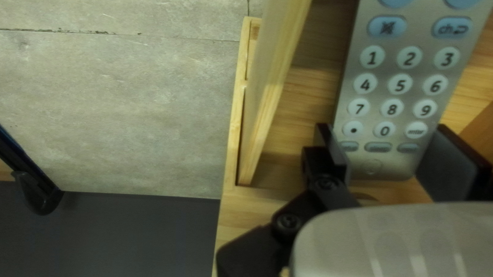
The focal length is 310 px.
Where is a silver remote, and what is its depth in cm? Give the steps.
Pixel: (400, 101)
Opposite edges: (346, 59), (456, 83)
Span in pixels = √((456 - 346)² + (83 - 59)²) = 113 px
Physical span ≈ 4.8 cm
Distance from the camera = focal length · physical span / span in pixels = 310 · 4.8 / 113 = 13.2 cm
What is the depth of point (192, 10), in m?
0.252
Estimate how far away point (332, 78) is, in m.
0.165
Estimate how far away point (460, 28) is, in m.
0.119
